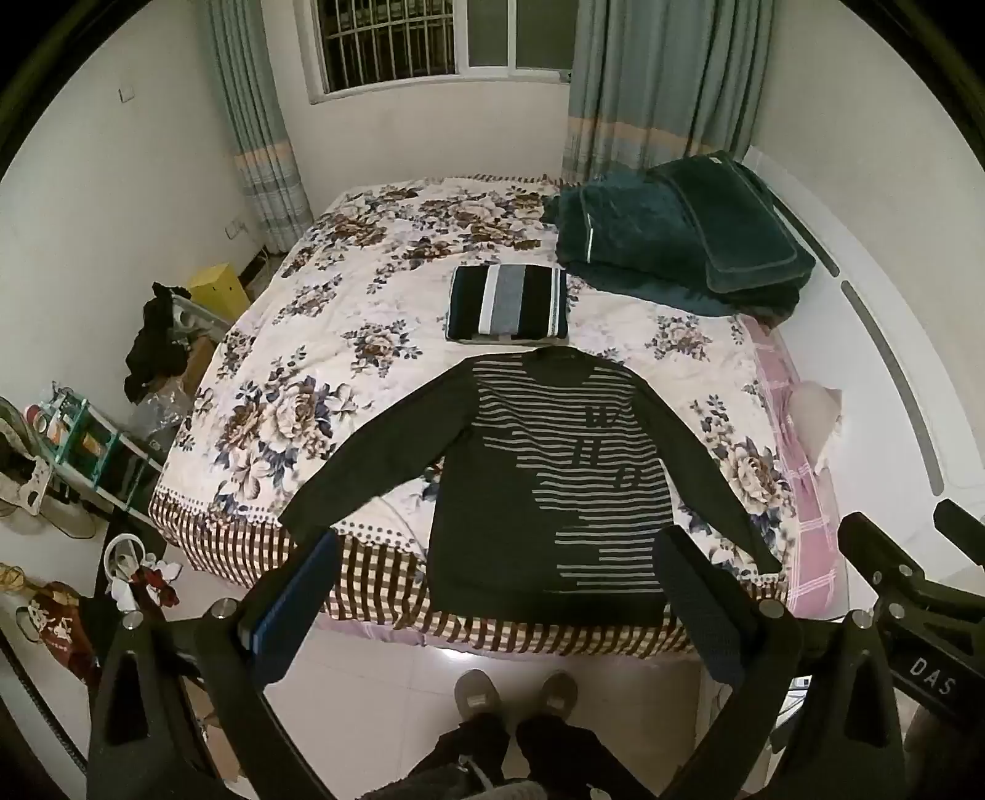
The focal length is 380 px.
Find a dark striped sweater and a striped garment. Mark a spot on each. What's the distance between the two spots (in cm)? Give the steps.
Dark striped sweater: pixel (555, 442), depth ≈ 78.9 cm
Striped garment: pixel (500, 301), depth ≈ 90.2 cm
Gap in the image plane ≈ 35.9 cm
Depth gap = 90.2 − 78.9 = 11.3 cm
Straight-line distance = √(gap in the image plane² + depth gap²) = √(35.9² + 11.3²) = 37.6 cm
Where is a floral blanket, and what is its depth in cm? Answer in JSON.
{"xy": [343, 334], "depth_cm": 95.4}
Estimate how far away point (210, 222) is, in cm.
145.5
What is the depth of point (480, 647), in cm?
62.3
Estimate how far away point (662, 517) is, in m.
0.694
